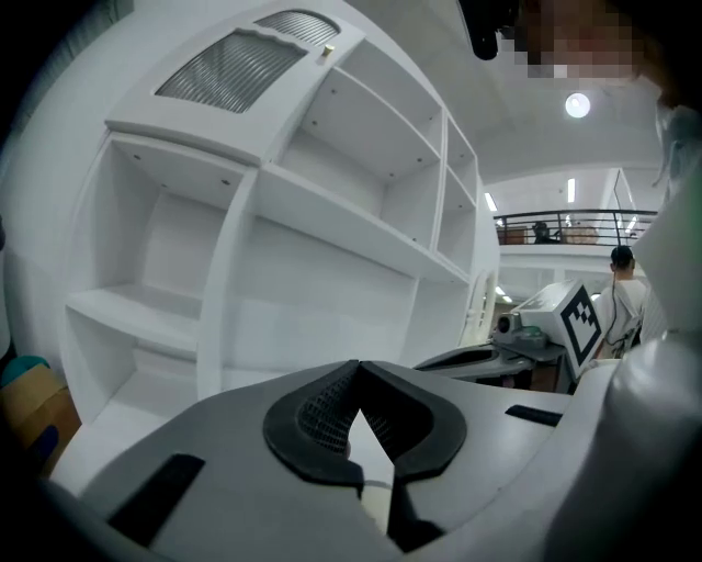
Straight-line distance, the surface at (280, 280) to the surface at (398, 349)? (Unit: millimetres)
Looks like 598 mm.
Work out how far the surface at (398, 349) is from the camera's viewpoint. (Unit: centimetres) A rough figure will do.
Estimated at 73 cm.
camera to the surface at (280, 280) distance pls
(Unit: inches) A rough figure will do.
Estimated at 17 in.
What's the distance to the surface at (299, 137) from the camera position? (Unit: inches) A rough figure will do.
The depth is 16 in.
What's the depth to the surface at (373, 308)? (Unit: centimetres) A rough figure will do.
63 cm from the camera.
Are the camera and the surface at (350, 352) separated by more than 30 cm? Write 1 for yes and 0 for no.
1
